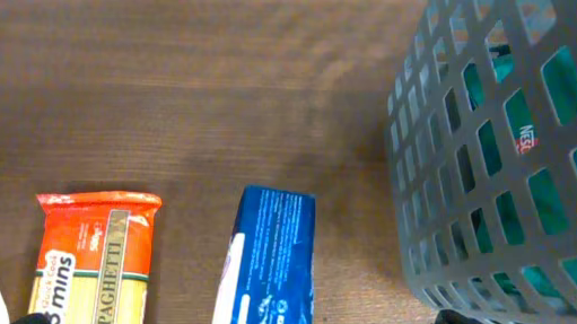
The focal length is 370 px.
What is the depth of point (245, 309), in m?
0.23
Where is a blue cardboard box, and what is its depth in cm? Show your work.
Position in the image: (272, 283)
Edge pixels: (217, 295), (313, 299)
Apparent size = sqrt((313 - 217)^2 + (299 - 295)^2) = 96 px
Real size: about 6.3 cm
Depth = focal length * real size / apparent size = 370 * 6.3 / 96 = 24.3 cm
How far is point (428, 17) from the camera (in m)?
0.24
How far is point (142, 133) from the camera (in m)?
0.36
